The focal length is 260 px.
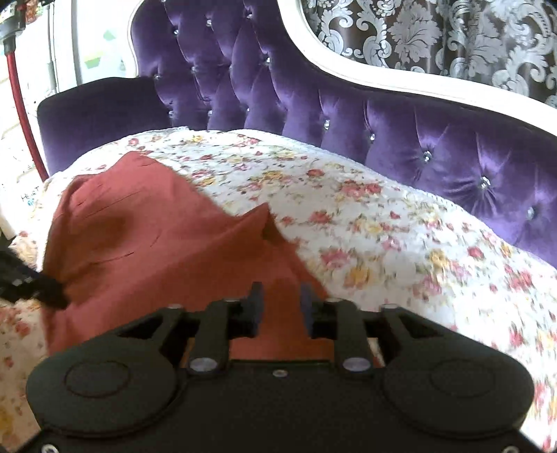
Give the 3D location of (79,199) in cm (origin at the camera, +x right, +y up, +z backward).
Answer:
(-28.3, 4.1, -28.2)

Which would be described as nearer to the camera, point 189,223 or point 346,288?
point 346,288

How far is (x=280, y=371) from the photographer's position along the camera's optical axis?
5.5 cm

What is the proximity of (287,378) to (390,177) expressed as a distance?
0.400 metres

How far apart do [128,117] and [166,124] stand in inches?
4.20

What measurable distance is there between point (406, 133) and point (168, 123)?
56.2cm

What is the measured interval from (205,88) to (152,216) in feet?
1.410

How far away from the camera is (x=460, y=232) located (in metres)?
0.275

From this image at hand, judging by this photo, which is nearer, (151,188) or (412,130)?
(151,188)

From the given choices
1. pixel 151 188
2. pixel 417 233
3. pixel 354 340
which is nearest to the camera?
pixel 354 340

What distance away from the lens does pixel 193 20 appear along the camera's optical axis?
17.92 inches

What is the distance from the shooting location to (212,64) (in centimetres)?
51.4

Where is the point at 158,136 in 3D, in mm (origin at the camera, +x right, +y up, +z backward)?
(-287, 215, -530)

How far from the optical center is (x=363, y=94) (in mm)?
391

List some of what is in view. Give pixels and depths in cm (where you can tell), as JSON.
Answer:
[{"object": "purple tufted headboard", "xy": [383, 115], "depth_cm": 37.2}, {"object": "red pole", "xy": [19, 98]}, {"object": "red cloth", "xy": [157, 251], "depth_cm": 23.1}]

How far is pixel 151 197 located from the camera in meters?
0.290

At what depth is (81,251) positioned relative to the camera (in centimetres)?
22.5

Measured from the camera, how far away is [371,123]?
0.392 meters
